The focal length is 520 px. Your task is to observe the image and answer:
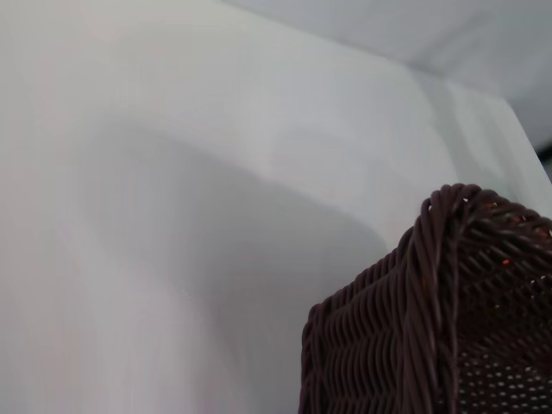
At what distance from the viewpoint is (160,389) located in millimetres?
281

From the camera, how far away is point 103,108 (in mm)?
345

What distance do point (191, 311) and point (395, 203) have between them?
253 millimetres

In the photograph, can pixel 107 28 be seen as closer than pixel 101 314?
No

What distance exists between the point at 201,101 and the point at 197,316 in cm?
17.2

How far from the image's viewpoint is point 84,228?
11.79 inches

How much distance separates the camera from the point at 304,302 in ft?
1.205

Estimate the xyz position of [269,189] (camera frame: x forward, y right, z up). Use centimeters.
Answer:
(40.1, -0.1, 1.5)

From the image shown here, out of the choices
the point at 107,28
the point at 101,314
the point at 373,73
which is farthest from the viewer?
the point at 373,73

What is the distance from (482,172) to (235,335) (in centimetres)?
43.6

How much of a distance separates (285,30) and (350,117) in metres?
0.107

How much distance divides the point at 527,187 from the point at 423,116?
19.7cm

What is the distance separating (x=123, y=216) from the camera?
31.8cm

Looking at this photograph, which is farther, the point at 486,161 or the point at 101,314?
the point at 486,161

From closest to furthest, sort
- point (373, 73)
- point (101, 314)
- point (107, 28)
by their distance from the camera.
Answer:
point (101, 314)
point (107, 28)
point (373, 73)

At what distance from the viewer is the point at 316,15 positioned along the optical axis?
528 mm

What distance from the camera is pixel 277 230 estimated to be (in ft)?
1.262

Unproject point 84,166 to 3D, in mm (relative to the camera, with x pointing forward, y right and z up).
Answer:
(318, -111, 26)

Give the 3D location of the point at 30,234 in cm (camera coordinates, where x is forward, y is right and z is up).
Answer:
(28.1, -12.7, -1.3)

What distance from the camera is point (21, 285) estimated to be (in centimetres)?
26.7

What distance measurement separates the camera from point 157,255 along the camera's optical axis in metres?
0.318

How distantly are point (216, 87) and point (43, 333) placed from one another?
0.771ft

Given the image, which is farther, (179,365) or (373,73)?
(373,73)
